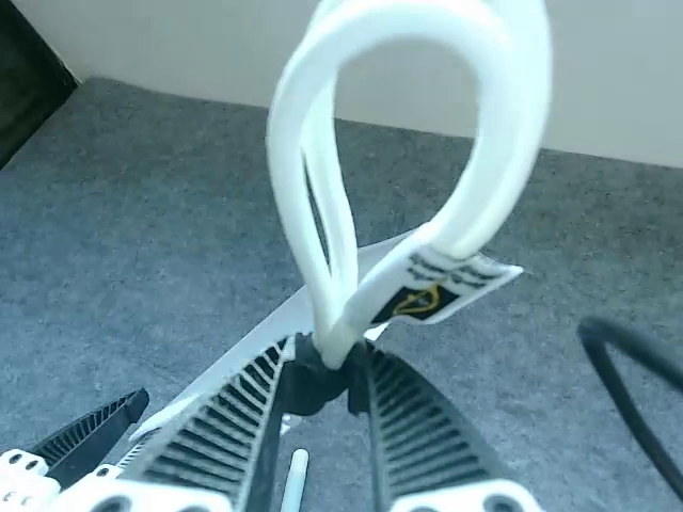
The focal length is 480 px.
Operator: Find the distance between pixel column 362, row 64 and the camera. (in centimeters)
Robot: 43.4 cm.
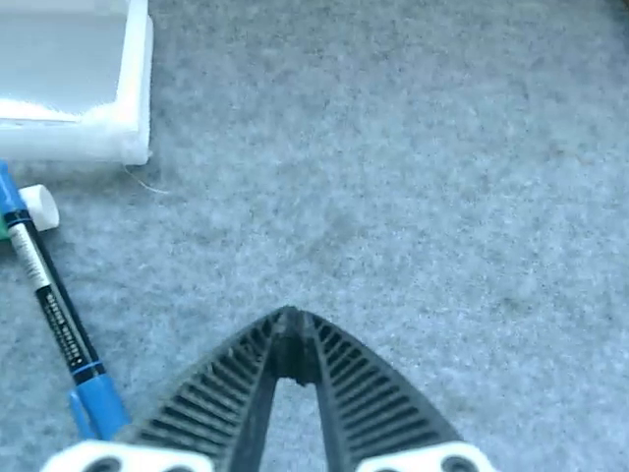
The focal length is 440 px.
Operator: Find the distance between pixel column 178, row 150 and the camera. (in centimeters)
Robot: 22.4 cm.
